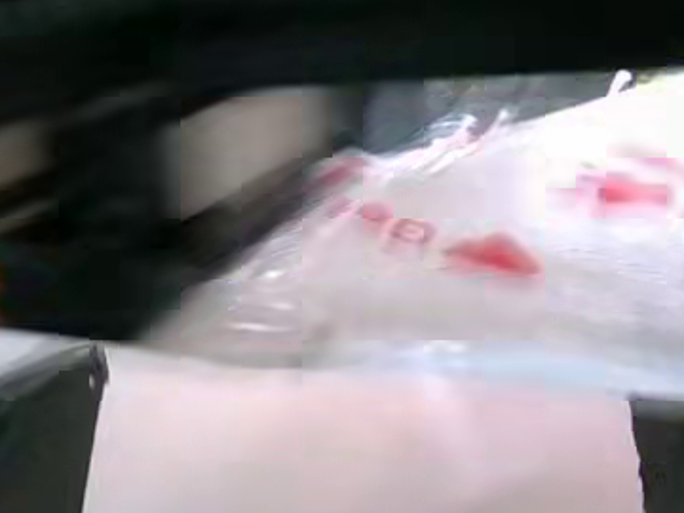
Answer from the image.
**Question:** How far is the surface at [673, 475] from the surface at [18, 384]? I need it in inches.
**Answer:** 3.0 in.

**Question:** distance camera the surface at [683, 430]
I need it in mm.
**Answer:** 89 mm.

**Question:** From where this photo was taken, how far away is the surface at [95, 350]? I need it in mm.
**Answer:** 93 mm.

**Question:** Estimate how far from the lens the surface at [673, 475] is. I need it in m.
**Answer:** 0.092 m.

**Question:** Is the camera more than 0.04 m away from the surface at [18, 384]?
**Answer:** Yes.

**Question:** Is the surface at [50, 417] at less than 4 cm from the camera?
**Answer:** No.

